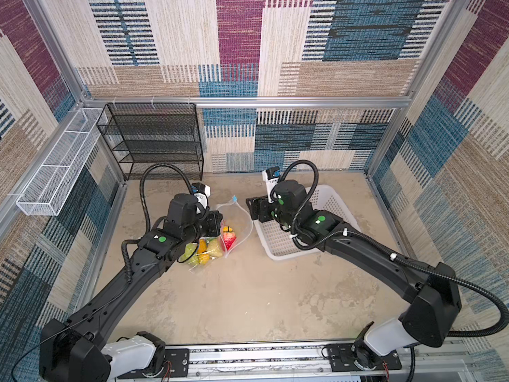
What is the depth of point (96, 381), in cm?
42.2
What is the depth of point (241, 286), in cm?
90.1
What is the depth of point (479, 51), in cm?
69.2
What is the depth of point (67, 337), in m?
0.418
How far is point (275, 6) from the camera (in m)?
0.738
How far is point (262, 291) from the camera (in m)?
0.879
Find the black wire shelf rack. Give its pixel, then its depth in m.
(135, 133), 1.084 m
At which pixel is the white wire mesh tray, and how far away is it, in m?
(47, 193), 0.718 m
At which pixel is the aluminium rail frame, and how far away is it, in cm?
(441, 367), 73.9 cm
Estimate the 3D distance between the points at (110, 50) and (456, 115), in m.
1.081
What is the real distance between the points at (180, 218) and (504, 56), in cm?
86.7
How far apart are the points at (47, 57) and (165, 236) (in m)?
0.703
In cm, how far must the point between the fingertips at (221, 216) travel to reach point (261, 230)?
19.9
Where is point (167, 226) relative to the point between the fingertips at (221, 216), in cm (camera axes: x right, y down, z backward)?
-11.0, 1.0, 19.9
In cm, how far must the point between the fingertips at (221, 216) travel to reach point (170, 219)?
22.9
